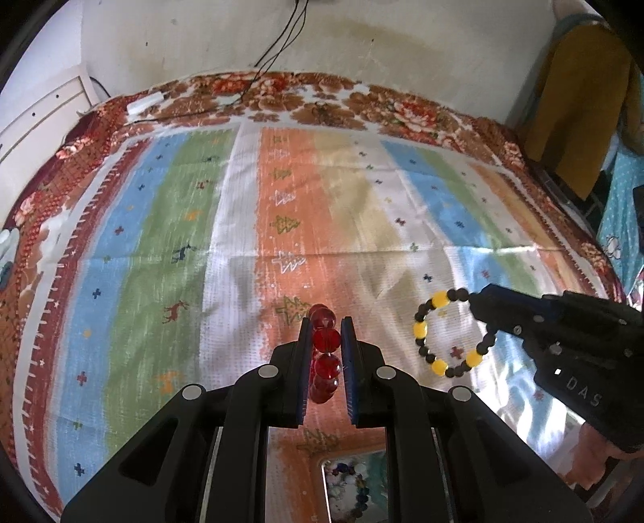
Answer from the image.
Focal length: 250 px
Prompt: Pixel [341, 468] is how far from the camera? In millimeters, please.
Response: 175 mm

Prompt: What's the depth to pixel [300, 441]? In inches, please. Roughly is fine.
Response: 7 in

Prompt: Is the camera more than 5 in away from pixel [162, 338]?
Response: Yep

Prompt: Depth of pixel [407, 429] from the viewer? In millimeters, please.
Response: 49 mm

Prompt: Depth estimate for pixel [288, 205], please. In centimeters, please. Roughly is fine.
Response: 38 cm

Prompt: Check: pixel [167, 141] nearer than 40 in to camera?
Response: Yep

